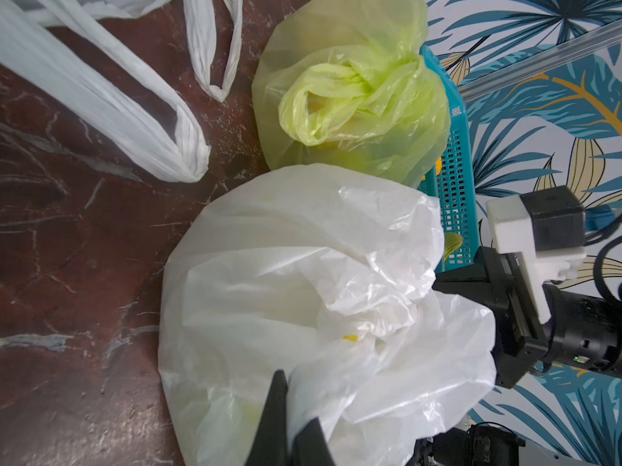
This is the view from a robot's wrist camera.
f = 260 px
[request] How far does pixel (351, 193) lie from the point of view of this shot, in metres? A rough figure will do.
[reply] 0.14 metres
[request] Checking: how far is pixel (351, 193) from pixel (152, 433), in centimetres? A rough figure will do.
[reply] 20 centimetres
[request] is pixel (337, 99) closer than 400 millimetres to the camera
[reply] Yes
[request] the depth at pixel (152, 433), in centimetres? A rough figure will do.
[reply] 17 centimetres
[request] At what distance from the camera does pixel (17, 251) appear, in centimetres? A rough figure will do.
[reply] 13 centimetres
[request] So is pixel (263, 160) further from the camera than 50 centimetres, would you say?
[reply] No
